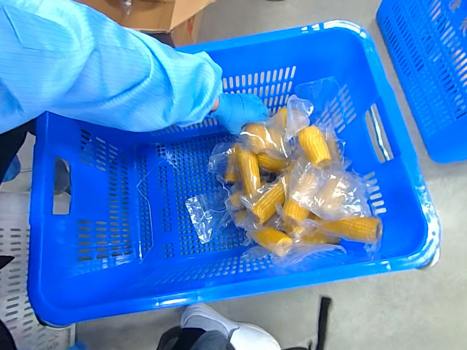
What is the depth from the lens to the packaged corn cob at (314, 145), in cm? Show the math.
Opposite edges: (306, 126), (320, 164)
Real span across the view ≈ 8.3 cm
Apparent span = √((320 − 306)² + (164 − 126)²) = 40 px
Focal length ≈ 240 px
Depth = focal length × real span / apparent span = 240 × 8.3 / 40 = 49.8 cm
